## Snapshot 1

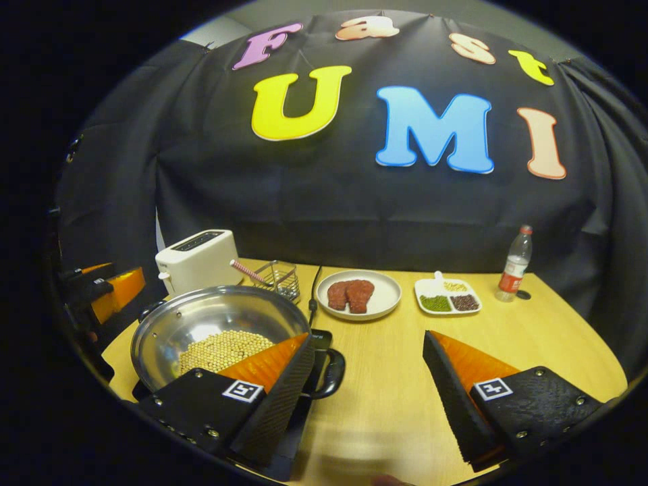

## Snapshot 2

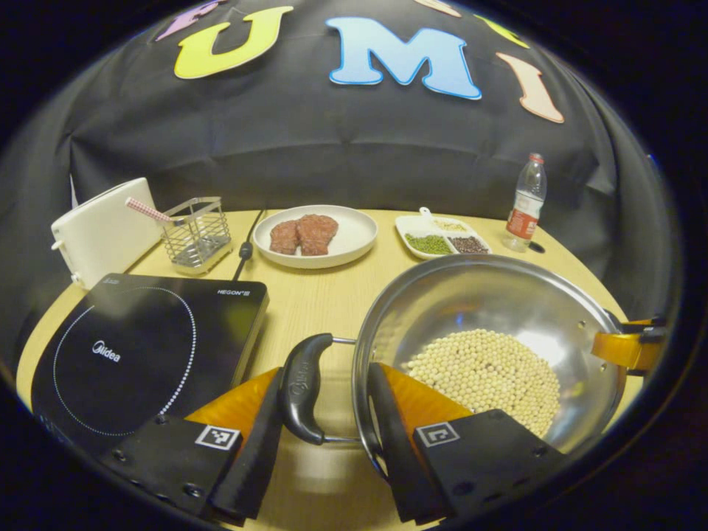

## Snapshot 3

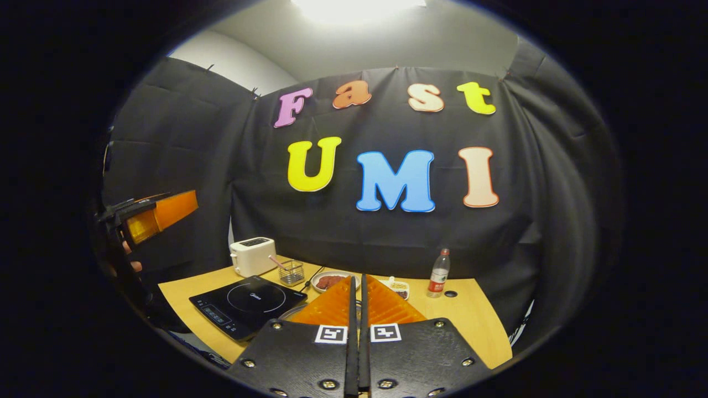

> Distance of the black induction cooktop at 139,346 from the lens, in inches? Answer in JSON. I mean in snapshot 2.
{"estimate_in": 5.2}
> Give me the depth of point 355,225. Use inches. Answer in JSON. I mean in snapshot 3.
{"estimate_in": 31.8}
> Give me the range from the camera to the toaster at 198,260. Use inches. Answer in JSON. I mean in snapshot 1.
{"estimate_in": 16.1}
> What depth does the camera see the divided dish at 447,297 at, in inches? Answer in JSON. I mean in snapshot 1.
{"estimate_in": 17.3}
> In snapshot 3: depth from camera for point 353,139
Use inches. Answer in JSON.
{"estimate_in": 32.2}
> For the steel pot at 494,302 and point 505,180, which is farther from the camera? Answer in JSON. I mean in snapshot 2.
{"estimate": "point 505,180"}
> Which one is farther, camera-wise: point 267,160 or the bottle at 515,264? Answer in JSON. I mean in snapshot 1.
{"estimate": "point 267,160"}
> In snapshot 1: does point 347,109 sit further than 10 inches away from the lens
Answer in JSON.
{"estimate": true}
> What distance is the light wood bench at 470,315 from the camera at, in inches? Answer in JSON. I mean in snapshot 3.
{"estimate_in": 14.4}
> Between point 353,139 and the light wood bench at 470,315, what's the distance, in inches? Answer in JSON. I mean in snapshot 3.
{"estimate_in": 37.5}
